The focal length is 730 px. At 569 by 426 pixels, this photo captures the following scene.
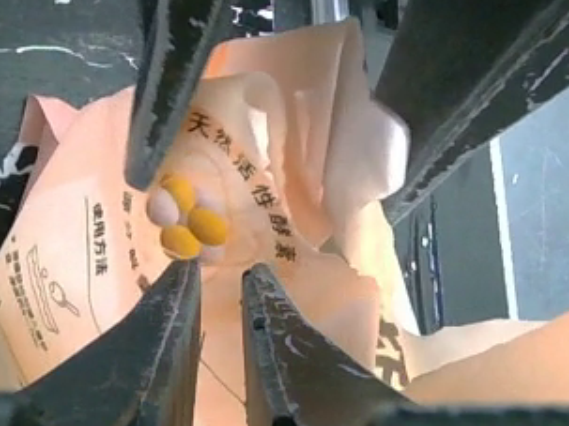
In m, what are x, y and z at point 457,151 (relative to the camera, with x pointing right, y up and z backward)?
(0.032, 0.012, -0.141)

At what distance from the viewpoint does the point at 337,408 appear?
0.080 m

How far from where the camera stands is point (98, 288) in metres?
0.182

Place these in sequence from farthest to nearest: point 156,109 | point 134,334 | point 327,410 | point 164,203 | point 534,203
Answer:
point 534,203 → point 164,203 → point 156,109 → point 134,334 → point 327,410

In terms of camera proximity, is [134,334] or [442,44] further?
[442,44]

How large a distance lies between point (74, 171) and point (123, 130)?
0.064 feet

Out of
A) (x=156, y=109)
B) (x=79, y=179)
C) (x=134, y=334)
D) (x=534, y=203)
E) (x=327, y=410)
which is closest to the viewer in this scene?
(x=327, y=410)

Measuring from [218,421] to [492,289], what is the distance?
321 mm

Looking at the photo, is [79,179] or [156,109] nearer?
[156,109]

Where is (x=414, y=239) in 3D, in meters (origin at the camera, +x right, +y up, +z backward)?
(0.073, -0.015, -0.427)

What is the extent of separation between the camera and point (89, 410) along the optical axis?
0.075 meters

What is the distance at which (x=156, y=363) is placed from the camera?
0.309 ft

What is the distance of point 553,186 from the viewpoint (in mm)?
511

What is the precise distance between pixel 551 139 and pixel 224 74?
0.416 meters

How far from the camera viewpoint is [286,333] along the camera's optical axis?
0.105 m

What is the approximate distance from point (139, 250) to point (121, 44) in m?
0.192

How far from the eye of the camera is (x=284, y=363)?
95 mm

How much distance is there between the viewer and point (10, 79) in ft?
0.999

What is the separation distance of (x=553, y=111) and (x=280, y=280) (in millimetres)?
427

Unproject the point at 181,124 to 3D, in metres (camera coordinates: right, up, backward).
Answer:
(-0.020, 0.017, -0.136)

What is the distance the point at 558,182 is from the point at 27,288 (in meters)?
0.412

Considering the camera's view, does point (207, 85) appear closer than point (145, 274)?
Yes

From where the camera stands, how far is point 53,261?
19.2 cm
